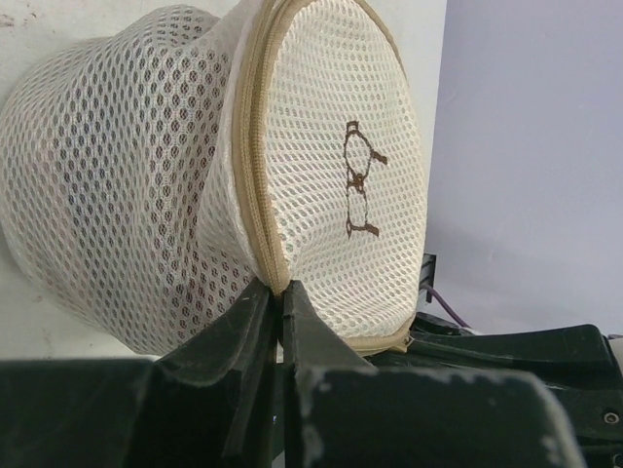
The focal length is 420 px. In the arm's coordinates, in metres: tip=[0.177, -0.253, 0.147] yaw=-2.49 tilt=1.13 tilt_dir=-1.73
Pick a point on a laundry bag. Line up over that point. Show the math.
Laundry bag: pixel (128, 148)
Where the gripper would land: (69, 240)
Offset right in the image ≈ -0.026 m, ignoring height (the point only appears right of the landing spot because of the viewpoint)
Offset up in the image ≈ 0.047 m
Image right, in the arm's axes = (cos(yaw), sin(yaw)) = (cos(-2.49), sin(-2.49)) = (-0.795, -0.606)
Image up, in the arm's axes = (-sin(yaw), cos(yaw)) = (0.606, -0.795)
Move = offset right × image right + offset up × image up = -0.026 × (-0.795, -0.606) + 0.047 × (0.606, -0.795) = (0.049, -0.022) m
New position = tip + move = (0.177, -0.253) + (0.049, -0.022) = (0.226, -0.275) m
Distance to move = √(0.049² + (-0.022)²) = 0.054 m
Lined up before moving (within 0.02 m)? 0.054 ≥ 0.02, so no
